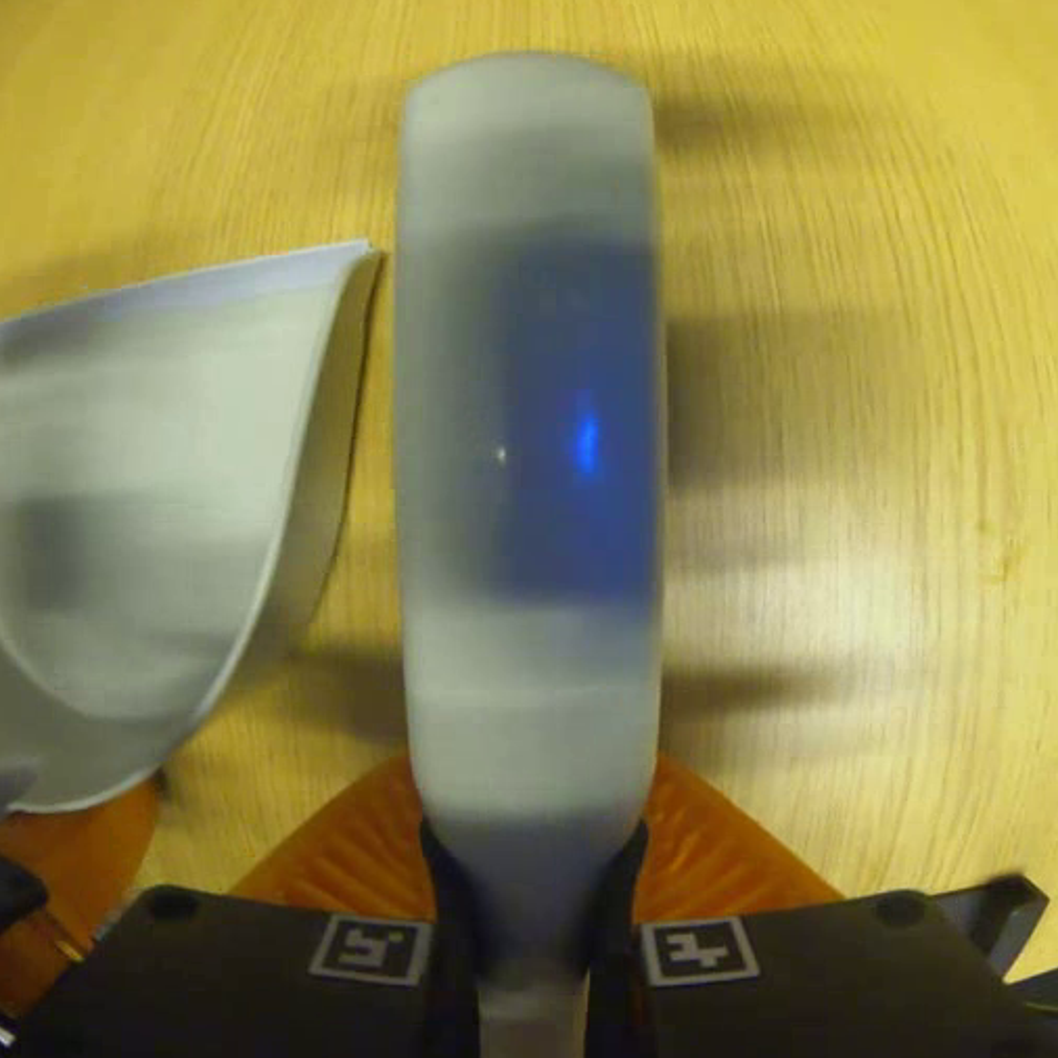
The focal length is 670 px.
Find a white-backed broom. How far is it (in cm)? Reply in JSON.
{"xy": [527, 452], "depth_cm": 8.2}
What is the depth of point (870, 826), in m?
0.164
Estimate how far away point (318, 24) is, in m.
0.218
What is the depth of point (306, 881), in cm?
8.2
